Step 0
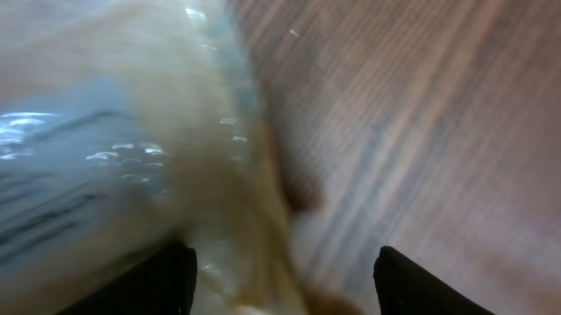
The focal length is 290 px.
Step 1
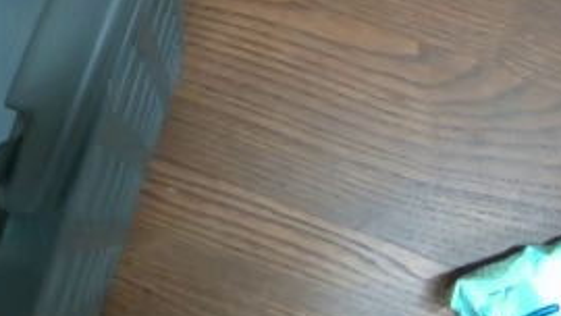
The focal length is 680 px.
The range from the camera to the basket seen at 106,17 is 15.9cm.
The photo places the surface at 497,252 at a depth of 40.0cm.
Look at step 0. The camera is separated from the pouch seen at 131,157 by 9.5cm.
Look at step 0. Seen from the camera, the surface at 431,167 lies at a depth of 12.0cm.
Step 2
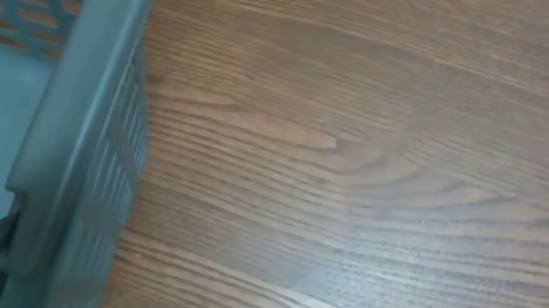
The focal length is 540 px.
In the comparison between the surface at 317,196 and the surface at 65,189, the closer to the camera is the surface at 65,189.
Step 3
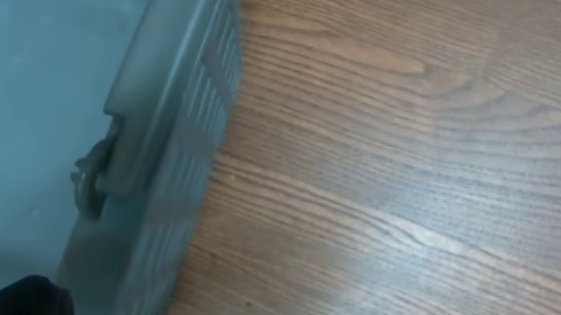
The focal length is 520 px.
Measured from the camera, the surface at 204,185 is 39.6cm away.
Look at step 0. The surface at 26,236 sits 9.4cm from the camera.
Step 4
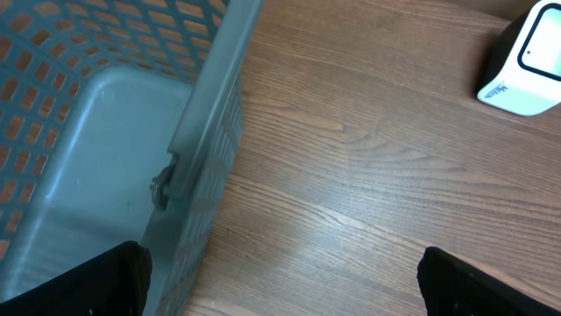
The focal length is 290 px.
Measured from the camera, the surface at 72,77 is 36.2cm away.
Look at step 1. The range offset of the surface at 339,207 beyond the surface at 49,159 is 24.7cm.
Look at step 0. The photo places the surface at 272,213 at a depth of 11.1cm.
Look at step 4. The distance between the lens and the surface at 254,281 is 38.0cm.
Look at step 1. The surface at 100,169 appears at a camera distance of 26.5cm.
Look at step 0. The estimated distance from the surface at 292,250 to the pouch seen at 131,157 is 7.0cm.
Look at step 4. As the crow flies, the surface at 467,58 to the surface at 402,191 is 23.2cm.
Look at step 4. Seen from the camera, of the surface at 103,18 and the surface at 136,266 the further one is the surface at 103,18.
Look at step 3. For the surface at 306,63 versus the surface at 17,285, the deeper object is the surface at 306,63.
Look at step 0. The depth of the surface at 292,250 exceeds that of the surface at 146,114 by 2.5cm.
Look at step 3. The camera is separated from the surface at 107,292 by 16.0cm.
